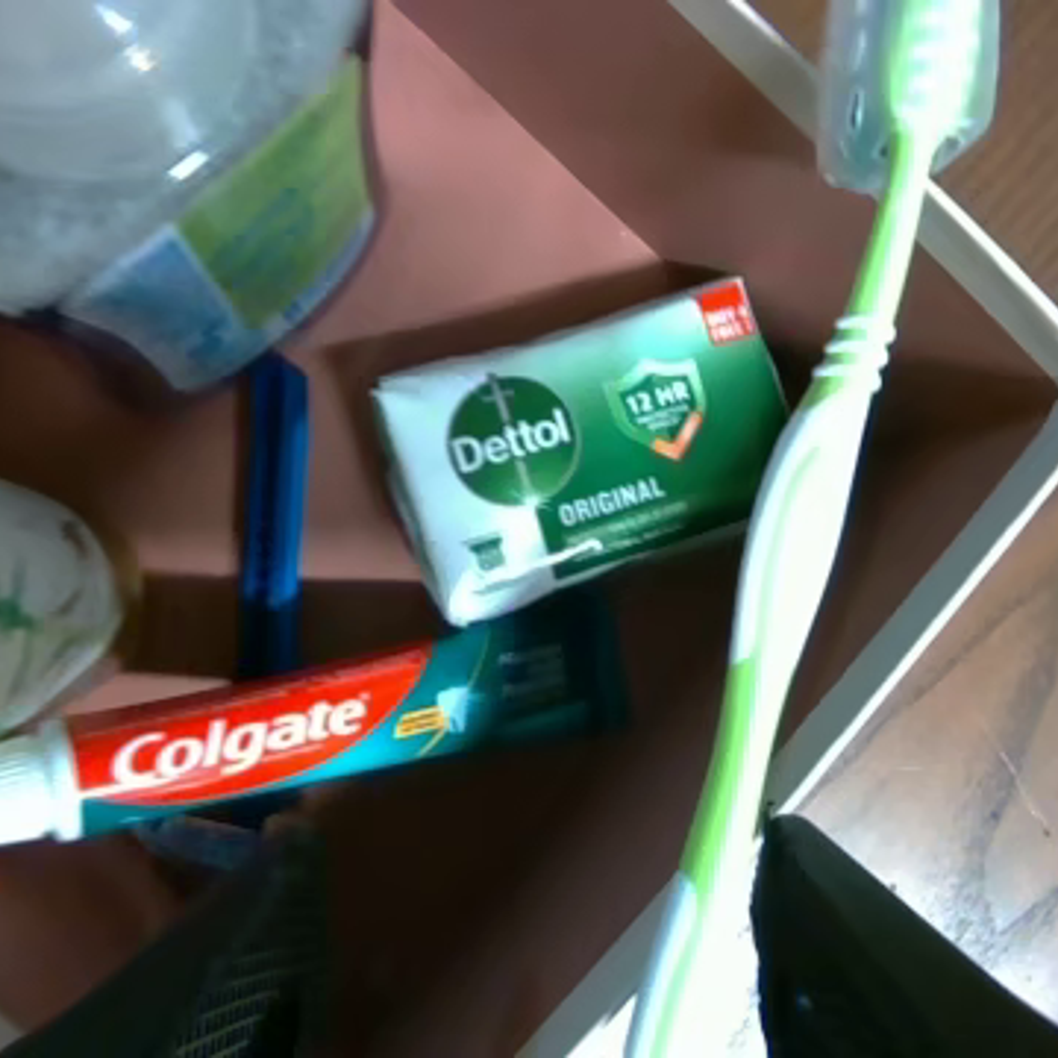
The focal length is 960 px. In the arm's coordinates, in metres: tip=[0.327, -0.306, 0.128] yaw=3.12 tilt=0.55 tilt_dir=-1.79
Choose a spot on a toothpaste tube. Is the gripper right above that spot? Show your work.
Toothpaste tube: pixel (504, 686)
Where the gripper would land: (461, 730)
Offset right in the image: about 0.010 m
Offset up in the image: about 0.008 m
Image right, in the arm's axes = (cos(yaw), sin(yaw)) = (cos(3.12), sin(3.12)) = (-1.000, 0.022)
Image up, in the arm's axes = (-sin(yaw), cos(yaw)) = (-0.022, -1.000)
Move = offset right * image right + offset up * image up = 0.010 * (-1.000, 0.022) + 0.008 * (-0.022, -1.000) = (-0.010, -0.008) m
New position = tip + move = (0.327, -0.306) + (-0.010, -0.008) = (0.317, -0.314) m
Distance to move = sqrt((-0.010)^2 + (-0.008)^2) = 0.013 m
Lined up (within 0.02 m)? 0.013 < 0.02, so yes
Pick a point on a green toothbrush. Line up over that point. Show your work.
Green toothbrush: pixel (909, 77)
Where the gripper would land: (461, 730)
Offset right in the image: about 0.056 m
Offset up in the image: about 0.098 m
Image right, in the arm's axes = (cos(yaw), sin(yaw)) = (cos(3.12), sin(3.12)) = (-1.000, 0.022)
Image up, in the arm's axes = (-sin(yaw), cos(yaw)) = (-0.022, -1.000)
Move = offset right * image right + offset up * image up = 0.056 * (-1.000, 0.022) + 0.098 * (-0.022, -1.000) = (-0.058, -0.097) m
New position = tip + move = (0.327, -0.306) + (-0.058, -0.097) = (0.269, -0.403) m
Distance to move = sqrt((-0.058)^2 + (-0.097)^2) = 0.113 m
Already lined up (within 0.02 m)? 0.113 >= 0.02, so no
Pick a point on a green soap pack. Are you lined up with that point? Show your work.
Green soap pack: pixel (577, 442)
Where the gripper would land: (461, 730)
Offset right in the image: about 0.024 m
Offset up in the image: about 0.061 m
Image right, in the arm's axes = (cos(yaw), sin(yaw)) = (cos(3.12), sin(3.12)) = (-1.000, 0.022)
Image up, in the arm's axes = (-sin(yaw), cos(yaw)) = (-0.022, -1.000)
Move = offset right * image right + offset up * image up = 0.024 * (-1.000, 0.022) + 0.061 * (-0.022, -1.000) = (-0.025, -0.060) m
New position = tip + move = (0.327, -0.306) + (-0.025, -0.060) = (0.302, -0.366) m
Distance to move = sqrt((-0.025)^2 + (-0.060)^2) = 0.065 m
Lined up (within 0.02 m)? 0.065 >= 0.02, so no
